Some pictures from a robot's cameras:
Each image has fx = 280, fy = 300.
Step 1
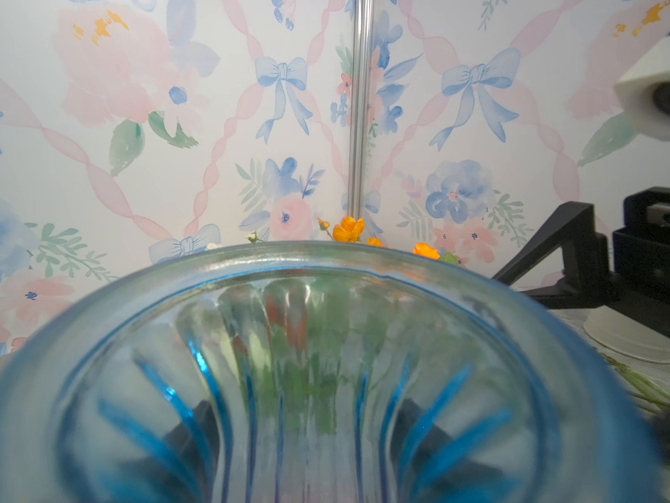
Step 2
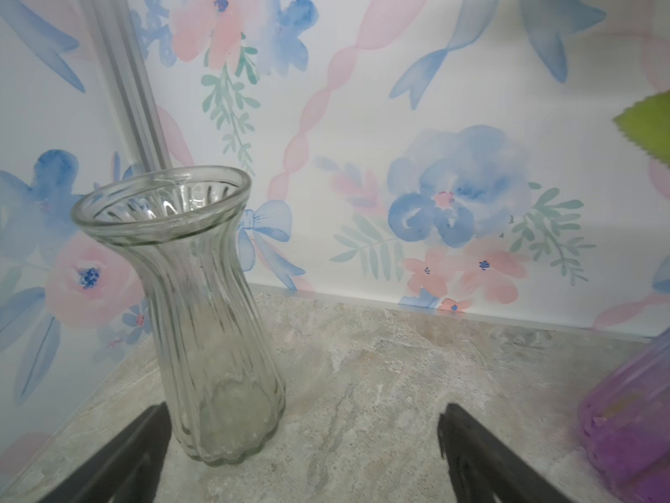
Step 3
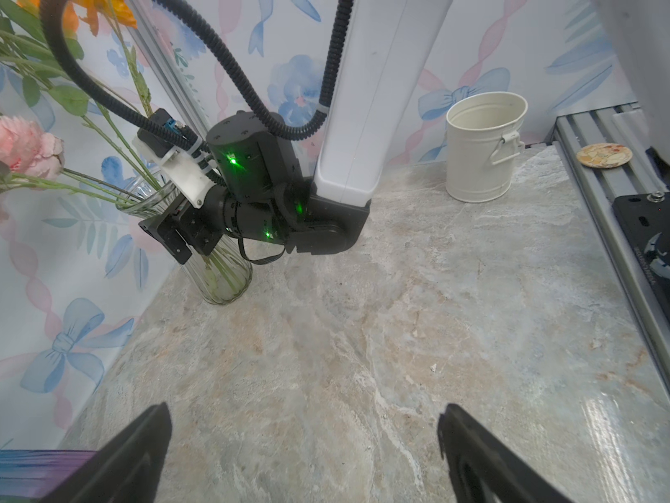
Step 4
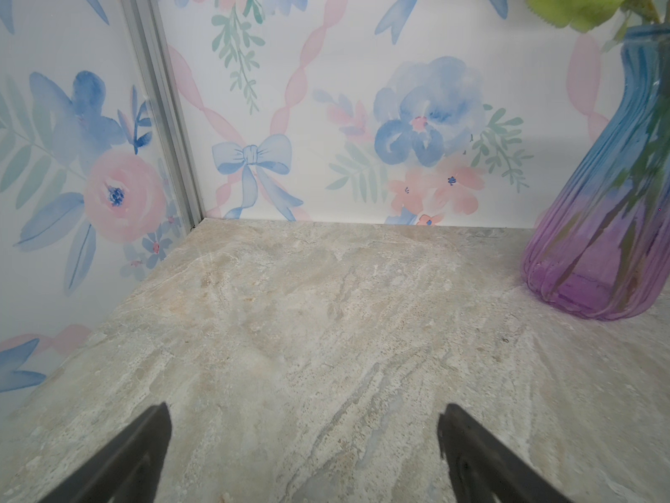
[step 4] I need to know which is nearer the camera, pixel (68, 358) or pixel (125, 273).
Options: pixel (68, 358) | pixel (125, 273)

pixel (68, 358)

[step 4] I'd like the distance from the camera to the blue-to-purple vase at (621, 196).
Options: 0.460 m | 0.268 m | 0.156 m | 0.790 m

0.268 m

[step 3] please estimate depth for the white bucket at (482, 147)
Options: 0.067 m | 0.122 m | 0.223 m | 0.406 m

0.406 m

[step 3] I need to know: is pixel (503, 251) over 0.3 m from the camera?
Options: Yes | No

Yes

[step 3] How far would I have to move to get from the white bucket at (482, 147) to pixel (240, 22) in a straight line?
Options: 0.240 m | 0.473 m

0.473 m

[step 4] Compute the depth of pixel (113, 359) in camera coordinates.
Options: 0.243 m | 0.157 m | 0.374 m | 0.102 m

0.243 m

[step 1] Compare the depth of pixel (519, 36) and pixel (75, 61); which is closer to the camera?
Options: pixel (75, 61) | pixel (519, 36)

pixel (75, 61)

